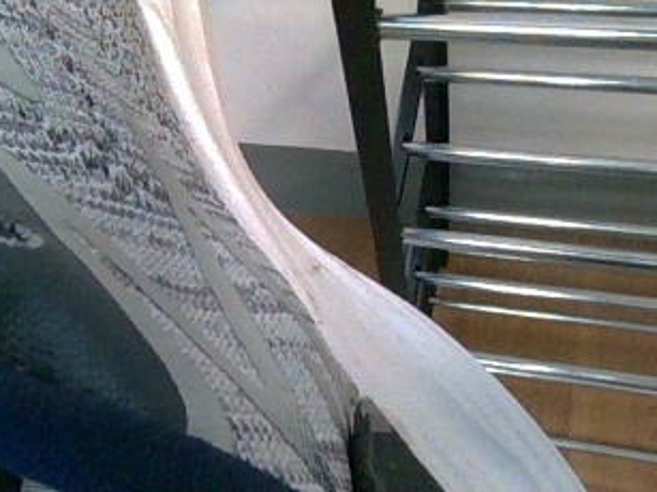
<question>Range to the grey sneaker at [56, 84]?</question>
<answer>About 9.1 centimeters from the camera.</answer>
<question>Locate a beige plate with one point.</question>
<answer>I can't see the beige plate here.</answer>
